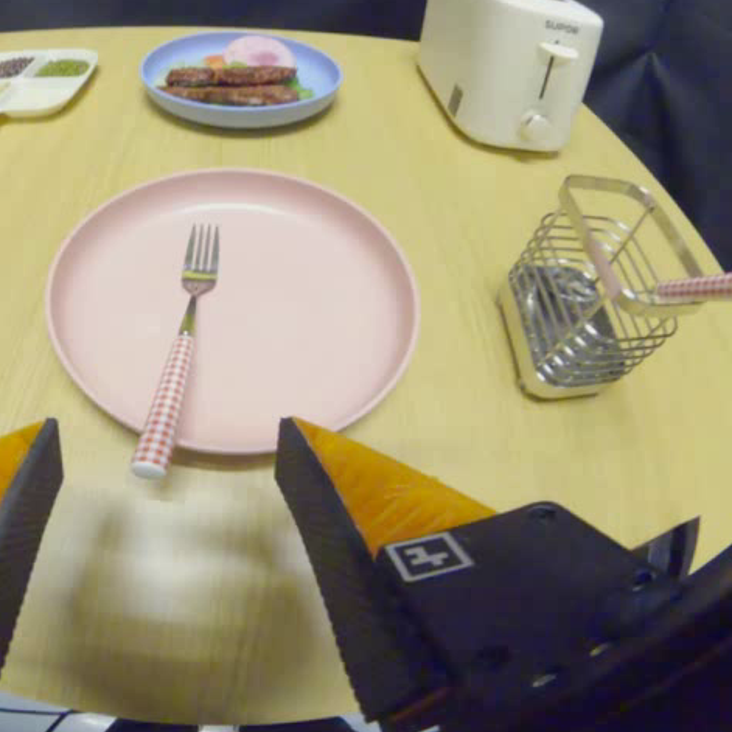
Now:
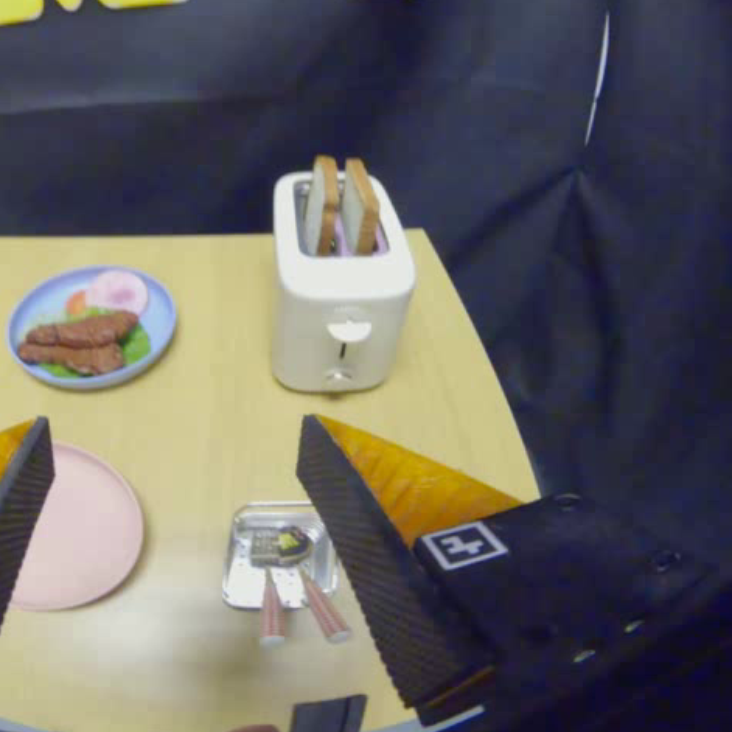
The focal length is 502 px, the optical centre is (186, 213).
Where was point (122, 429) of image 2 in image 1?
[308, 168]
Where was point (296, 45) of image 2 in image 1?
out of view
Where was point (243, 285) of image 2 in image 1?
[390, 72]
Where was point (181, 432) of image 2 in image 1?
[377, 178]
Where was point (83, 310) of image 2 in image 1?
[226, 70]
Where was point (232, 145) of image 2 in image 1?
out of view
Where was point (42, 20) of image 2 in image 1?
out of view
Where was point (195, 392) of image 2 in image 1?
[376, 144]
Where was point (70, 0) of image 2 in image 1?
out of view
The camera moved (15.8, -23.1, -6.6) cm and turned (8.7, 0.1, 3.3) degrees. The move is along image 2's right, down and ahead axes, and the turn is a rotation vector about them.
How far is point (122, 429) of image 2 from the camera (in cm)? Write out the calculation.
Match in image 1: (308, 168)
Lens distortion: too large to triangulate
Depth by eye ~ 45.6 cm
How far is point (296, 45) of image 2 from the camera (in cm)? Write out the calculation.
Match in image 1: out of view, so can't triangulate
Depth by eye ~ 70.9 cm
